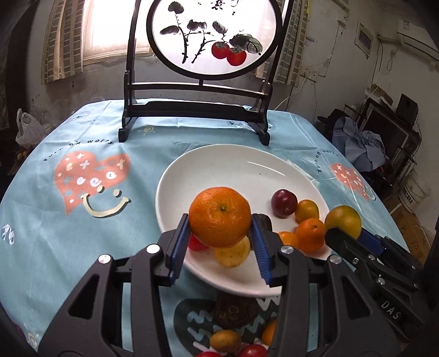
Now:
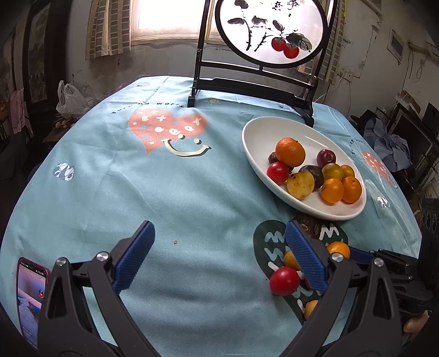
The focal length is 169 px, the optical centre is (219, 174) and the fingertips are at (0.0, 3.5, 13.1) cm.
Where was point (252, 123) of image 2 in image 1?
[177, 163]
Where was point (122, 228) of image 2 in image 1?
[53, 301]
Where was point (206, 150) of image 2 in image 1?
[125, 205]
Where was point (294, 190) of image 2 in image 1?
[219, 259]
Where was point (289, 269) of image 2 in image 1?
[215, 353]
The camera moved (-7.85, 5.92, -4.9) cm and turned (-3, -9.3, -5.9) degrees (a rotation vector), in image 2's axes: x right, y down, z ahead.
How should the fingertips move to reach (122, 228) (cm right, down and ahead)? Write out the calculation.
Same point in image 1: (53, 301)
Lens distortion: too large to triangulate
Estimated depth ≈ 15.8 cm
Right of the camera ≈ -10.8 cm
Down from the camera ≈ 6.0 cm
From the fingertips = (right, down, depth) − fingertips = (-10.8, 6.0, 15.8) − (0.0, 3.5, 13.1) = (-10.8, 2.5, 2.7) cm
Between the fingers? no
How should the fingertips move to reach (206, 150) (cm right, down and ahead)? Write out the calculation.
Same point in image 1: (125, 205)
Lens distortion: too large to triangulate
Estimated depth ≈ 27.3 cm
Right of the camera = (x − centre x) × depth ÷ focal length = (206 − 219) × 27.3 ÷ 169 = -2.1 cm
Down from the camera = (y − centre y) × depth ÷ focal length = (150 − 174) × 27.3 ÷ 169 = -3.9 cm
From the fingertips = (right, down, depth) − fingertips = (-2.1, -3.9, 27.3) − (0.0, 3.5, 13.1) = (-2.1, -7.4, 14.2) cm
Between the fingers? no
